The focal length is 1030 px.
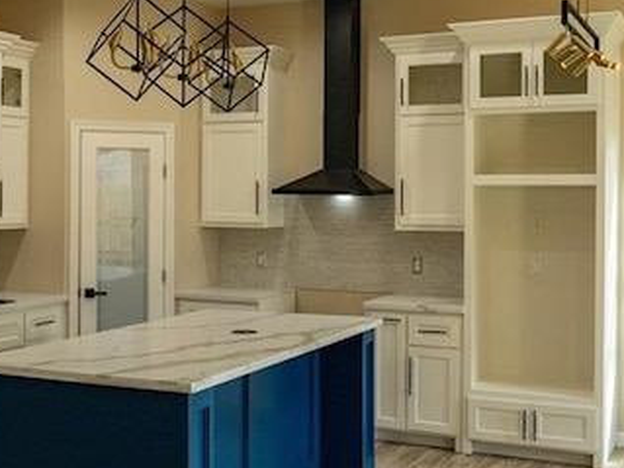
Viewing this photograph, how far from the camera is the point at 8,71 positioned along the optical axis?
642cm

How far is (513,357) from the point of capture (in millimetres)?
6701

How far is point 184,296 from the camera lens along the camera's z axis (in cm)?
699

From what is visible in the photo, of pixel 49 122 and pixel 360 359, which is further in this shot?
pixel 49 122

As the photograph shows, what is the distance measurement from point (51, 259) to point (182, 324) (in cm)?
175

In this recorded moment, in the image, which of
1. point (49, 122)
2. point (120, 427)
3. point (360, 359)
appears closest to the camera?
point (120, 427)

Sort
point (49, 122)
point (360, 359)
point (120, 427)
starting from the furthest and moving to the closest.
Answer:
1. point (49, 122)
2. point (360, 359)
3. point (120, 427)

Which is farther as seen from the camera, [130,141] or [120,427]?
[130,141]

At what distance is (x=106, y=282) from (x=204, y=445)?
3.06 meters

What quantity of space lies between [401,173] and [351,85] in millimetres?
752

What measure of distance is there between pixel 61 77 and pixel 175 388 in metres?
3.44

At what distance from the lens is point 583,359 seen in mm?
6524

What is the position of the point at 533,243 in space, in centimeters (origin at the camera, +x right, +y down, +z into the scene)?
(138, 6, 664)

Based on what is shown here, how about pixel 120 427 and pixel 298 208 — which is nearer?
pixel 120 427

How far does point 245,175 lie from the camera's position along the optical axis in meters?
7.12

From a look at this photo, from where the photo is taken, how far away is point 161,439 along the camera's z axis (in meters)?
3.81

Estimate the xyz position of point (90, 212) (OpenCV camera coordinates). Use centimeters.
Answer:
(-146, -14, 668)

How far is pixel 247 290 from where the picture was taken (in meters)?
7.23

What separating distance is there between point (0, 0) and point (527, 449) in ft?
14.5

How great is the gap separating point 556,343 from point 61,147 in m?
3.37

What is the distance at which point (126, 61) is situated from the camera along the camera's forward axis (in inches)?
270

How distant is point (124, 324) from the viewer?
686cm

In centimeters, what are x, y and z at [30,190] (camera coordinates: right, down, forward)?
(-186, -28, 666)
